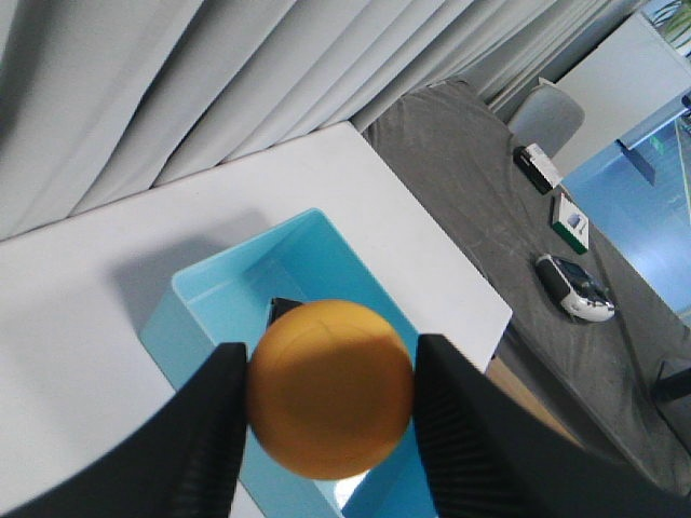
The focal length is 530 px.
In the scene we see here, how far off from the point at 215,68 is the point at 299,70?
0.161 metres

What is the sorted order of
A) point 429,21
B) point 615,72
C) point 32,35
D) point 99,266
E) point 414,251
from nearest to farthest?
point 32,35, point 99,266, point 429,21, point 414,251, point 615,72

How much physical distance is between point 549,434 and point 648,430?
1.212 meters

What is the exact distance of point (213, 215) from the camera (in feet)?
2.193

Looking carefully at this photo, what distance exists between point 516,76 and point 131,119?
5.351 feet

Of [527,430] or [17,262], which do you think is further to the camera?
[17,262]

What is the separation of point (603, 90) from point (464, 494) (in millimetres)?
2443

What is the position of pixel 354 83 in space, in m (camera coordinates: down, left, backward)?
(-0.226, -0.014, -0.789)

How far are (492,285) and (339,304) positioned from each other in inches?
37.85

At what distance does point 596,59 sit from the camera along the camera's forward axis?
2.176 m

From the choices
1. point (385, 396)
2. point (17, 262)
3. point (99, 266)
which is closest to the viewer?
point (385, 396)

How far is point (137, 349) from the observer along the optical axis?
51.3cm

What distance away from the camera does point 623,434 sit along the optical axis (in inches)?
39.57

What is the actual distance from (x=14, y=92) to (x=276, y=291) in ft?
1.264

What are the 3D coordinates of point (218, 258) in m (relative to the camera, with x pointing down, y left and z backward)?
(0.022, 0.121, -0.505)

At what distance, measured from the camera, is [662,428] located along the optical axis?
3.653 ft

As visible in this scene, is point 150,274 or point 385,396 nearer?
point 385,396

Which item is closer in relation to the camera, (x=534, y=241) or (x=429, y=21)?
(x=429, y=21)

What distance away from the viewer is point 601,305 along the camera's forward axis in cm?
113.2

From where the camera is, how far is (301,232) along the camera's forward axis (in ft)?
2.129

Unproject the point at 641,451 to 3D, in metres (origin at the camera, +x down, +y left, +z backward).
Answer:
(0.410, -0.561, -1.011)

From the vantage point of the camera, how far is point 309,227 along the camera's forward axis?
0.645 metres

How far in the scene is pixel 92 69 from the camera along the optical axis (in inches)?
12.59
